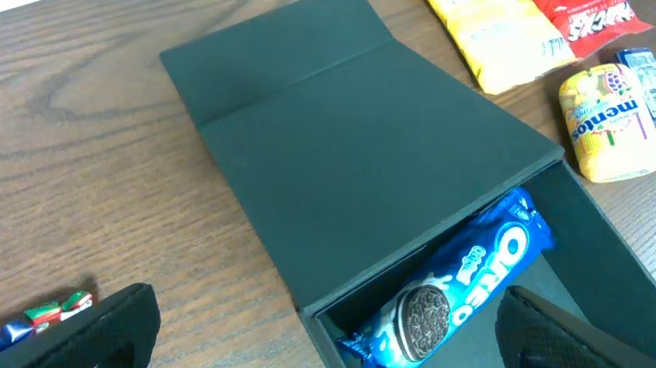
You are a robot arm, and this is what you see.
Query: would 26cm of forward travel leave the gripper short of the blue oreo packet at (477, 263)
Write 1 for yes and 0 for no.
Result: 0
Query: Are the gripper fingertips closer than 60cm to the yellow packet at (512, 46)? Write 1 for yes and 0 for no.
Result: 1
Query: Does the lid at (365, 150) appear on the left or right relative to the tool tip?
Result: right
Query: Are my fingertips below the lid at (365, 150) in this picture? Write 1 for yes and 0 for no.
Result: 1
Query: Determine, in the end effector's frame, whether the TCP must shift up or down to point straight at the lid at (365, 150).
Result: down
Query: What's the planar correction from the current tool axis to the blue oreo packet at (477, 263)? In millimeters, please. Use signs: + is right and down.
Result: (107, 97)
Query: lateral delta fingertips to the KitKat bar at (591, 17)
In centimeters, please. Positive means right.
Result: 27.1
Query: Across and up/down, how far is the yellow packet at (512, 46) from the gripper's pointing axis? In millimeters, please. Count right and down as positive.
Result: (171, -29)
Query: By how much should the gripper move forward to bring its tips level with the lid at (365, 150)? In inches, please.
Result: 6.8
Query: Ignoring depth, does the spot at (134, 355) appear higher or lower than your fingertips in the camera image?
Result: lower
